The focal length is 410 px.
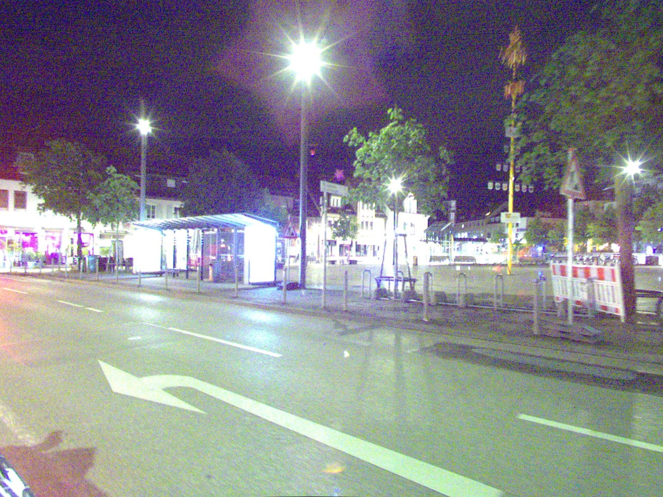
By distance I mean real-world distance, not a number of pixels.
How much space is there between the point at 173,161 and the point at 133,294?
113 ft

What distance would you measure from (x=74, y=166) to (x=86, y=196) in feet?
9.51

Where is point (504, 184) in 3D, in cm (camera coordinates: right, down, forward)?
(964, -351, 2352)

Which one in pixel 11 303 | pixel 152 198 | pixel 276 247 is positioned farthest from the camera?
pixel 152 198

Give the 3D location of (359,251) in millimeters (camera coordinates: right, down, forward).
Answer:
(4342, 399, 65170)

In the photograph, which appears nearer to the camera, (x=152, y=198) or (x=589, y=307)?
(x=589, y=307)

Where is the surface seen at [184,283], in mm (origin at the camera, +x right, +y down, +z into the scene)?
(-6207, 1431, 17158)

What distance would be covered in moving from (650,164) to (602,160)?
5.67ft

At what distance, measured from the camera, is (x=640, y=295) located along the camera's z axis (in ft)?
26.9

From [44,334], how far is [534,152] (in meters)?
10.3

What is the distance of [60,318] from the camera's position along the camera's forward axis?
850 cm

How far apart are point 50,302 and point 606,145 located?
546 inches

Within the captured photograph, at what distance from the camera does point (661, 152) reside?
28.6 ft

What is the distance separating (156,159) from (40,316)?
38602 mm

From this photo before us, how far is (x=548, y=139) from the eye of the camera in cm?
889

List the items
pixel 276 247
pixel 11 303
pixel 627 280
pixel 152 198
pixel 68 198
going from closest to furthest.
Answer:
pixel 627 280, pixel 11 303, pixel 276 247, pixel 68 198, pixel 152 198

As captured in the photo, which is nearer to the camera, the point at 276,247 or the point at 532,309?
the point at 532,309

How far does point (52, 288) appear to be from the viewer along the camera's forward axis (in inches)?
619

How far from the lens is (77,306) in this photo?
10405 mm

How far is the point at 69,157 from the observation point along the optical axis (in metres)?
25.8

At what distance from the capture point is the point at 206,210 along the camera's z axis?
3373cm

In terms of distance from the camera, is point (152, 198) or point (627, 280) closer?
point (627, 280)

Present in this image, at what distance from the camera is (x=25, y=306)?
10513mm
